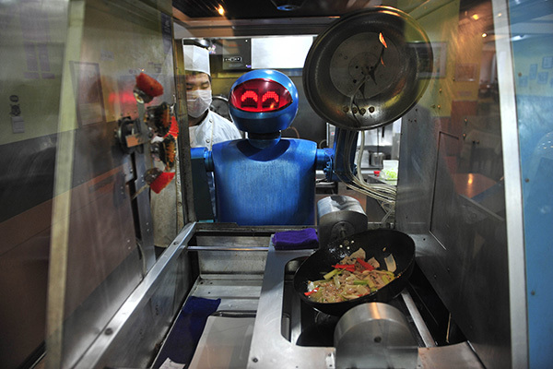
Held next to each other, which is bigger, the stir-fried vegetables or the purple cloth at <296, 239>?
The stir-fried vegetables.

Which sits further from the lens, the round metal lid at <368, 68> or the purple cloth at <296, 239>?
The purple cloth.

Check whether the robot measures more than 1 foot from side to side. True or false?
True.

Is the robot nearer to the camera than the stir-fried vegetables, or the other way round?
The stir-fried vegetables.

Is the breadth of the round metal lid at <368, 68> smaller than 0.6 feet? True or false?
False.

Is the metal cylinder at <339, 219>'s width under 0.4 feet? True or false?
False.

